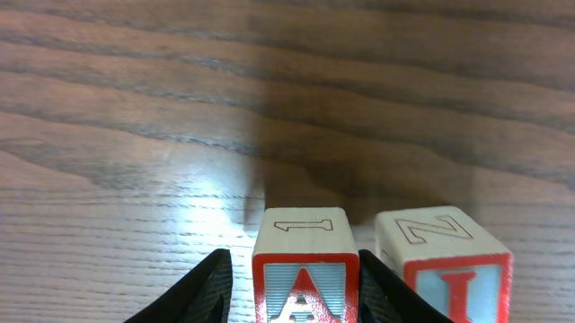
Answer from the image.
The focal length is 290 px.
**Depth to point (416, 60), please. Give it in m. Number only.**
0.093

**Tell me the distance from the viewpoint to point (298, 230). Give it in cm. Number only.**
9.1

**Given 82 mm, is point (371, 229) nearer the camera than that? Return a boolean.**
False

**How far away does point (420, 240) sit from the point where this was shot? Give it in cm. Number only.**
8.6

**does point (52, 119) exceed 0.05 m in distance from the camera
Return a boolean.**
True

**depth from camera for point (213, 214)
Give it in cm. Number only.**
10.9

